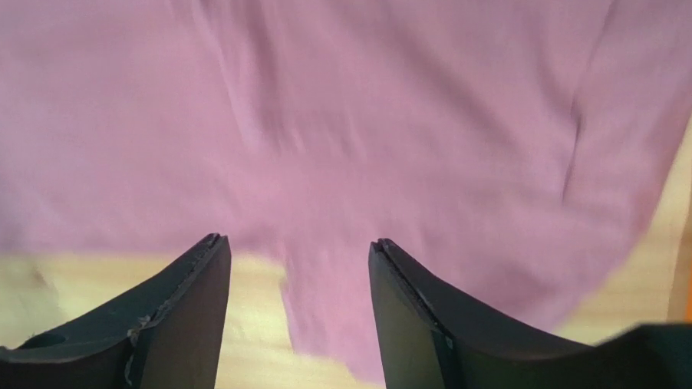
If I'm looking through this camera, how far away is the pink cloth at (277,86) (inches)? ~11.3 in
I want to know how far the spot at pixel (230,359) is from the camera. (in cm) ~41.3 cm
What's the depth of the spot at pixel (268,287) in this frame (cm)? ~36.3 cm
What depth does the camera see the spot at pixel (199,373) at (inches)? ~4.2 in
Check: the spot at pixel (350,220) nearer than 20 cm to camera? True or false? false
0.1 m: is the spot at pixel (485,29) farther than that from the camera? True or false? true
